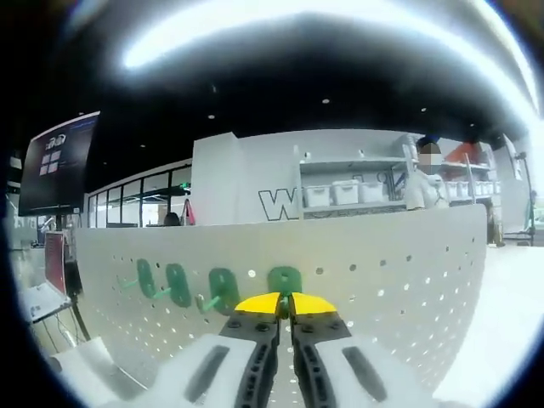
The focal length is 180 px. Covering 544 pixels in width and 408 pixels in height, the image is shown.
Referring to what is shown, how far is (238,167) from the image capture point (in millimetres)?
2778

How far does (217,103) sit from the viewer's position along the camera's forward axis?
2.03 meters

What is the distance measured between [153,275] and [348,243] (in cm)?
18.9

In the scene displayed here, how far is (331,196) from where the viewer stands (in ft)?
6.74

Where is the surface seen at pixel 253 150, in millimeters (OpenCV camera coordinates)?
(-480, -970, 2826)

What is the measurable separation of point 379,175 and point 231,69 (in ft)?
8.49

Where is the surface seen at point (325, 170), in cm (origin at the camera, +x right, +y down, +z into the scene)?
(57.4, -52.6, 237.2)

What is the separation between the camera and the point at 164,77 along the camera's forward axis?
1.32 metres

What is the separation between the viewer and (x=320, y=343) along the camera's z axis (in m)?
0.07

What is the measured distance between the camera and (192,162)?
2.74 meters

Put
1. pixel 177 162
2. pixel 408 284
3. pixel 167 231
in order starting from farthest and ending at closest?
pixel 177 162, pixel 167 231, pixel 408 284

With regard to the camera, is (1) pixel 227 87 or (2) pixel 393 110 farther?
(2) pixel 393 110

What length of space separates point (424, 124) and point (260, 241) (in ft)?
12.26

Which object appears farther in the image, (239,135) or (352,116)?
(239,135)

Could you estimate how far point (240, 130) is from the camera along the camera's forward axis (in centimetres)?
271.5

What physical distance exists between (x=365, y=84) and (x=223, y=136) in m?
2.34

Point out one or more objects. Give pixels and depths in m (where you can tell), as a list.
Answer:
- plate (383, 271): 0.121 m
- dark monitor (59, 162)

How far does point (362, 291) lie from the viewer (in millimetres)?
122
